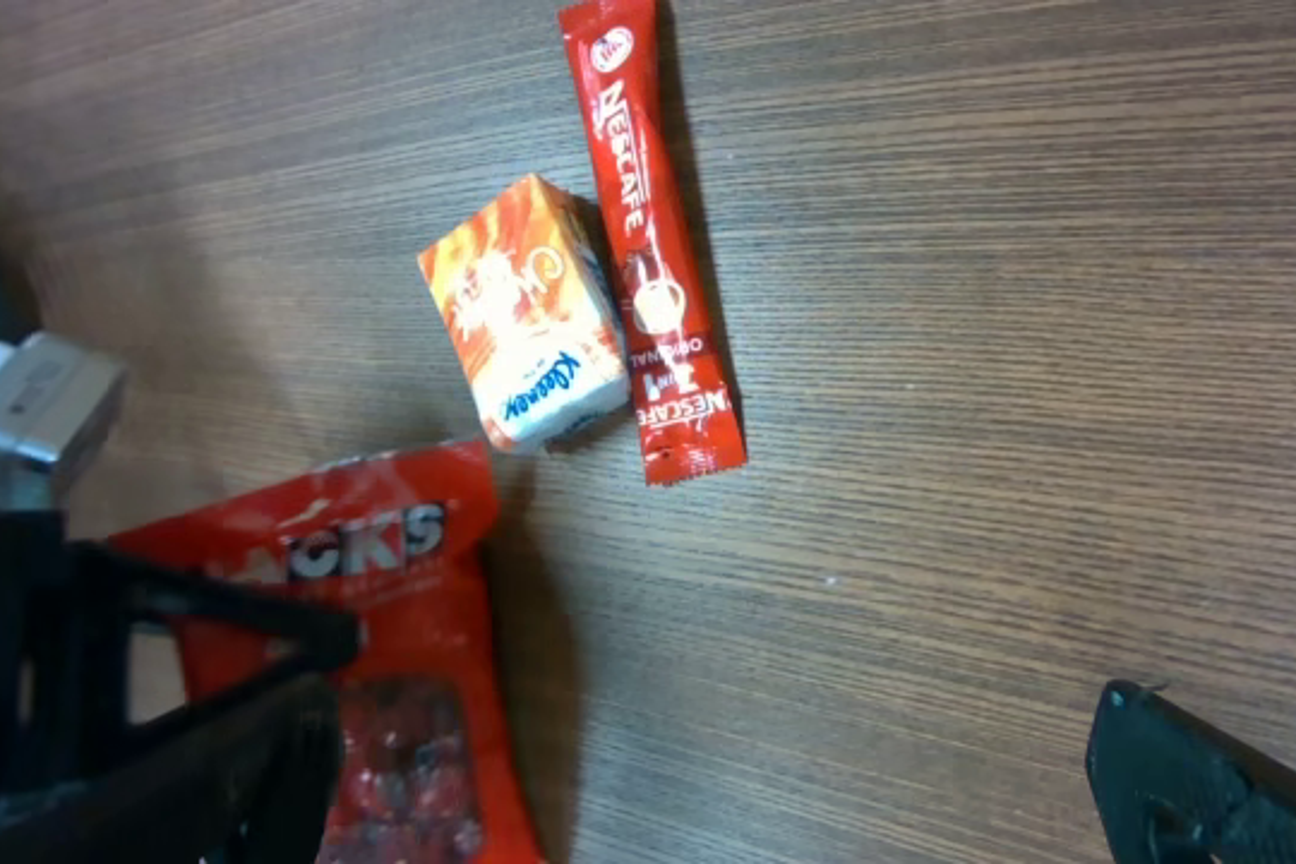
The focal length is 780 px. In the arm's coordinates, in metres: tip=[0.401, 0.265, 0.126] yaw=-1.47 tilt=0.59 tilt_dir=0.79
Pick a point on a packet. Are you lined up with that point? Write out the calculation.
Packet: at (351, 538)
Going straight down, the gripper lands at: (903, 563)
Gap right in the picture ≈ -0.168 m
Gap up in the picture ≈ 0.002 m
Picture right, in the arm's axes = (cos(yaw), sin(yaw)) = (cos(-1.47), sin(-1.47)) = (0.101, -0.995)
Picture up, in the arm's axes = (-sin(yaw), cos(yaw)) = (0.995, 0.101)
Move = gap right × picture right + gap up × picture up = -0.168 × (0.101, -0.995) + 0.002 × (0.995, 0.101) = (-0.015, 0.167) m
Target = tip + move = (0.401, 0.265) + (-0.015, 0.167) = (0.386, 0.432) m
Distance to move = √((-0.015)² + 0.167²) = 0.168 m
Lined up (within 0.02 m)? 0.168 ≥ 0.02, so no
